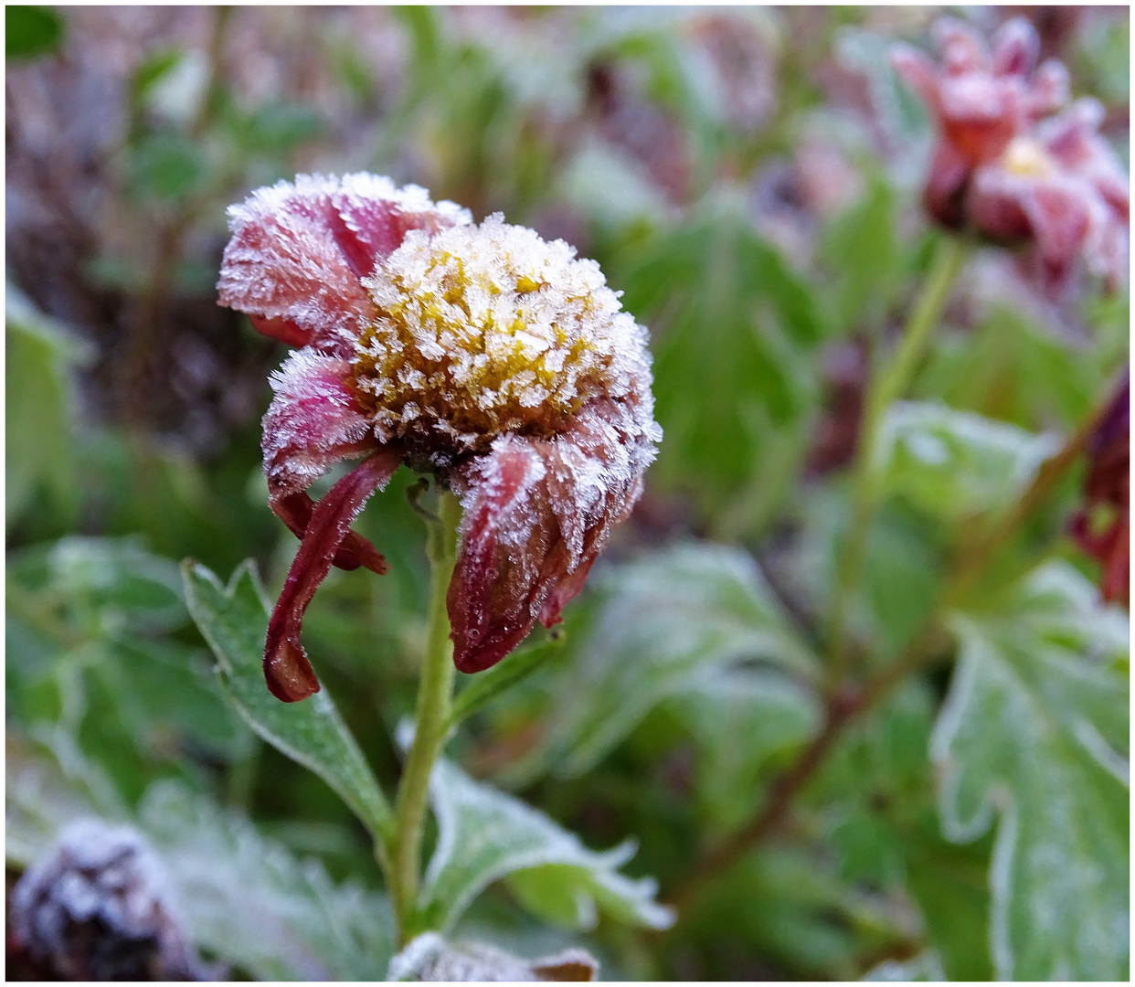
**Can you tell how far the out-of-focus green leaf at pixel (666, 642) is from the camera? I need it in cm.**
16.3 centimeters from the camera.

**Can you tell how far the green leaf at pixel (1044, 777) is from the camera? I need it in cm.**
14.7 centimeters from the camera.

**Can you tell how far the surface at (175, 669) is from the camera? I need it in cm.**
15.7 centimeters from the camera.

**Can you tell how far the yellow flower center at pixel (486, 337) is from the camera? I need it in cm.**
8.9 centimeters from the camera.

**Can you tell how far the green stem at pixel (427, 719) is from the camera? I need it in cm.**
9.8 centimeters from the camera.

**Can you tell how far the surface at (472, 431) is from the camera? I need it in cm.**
8.8 centimeters from the camera.

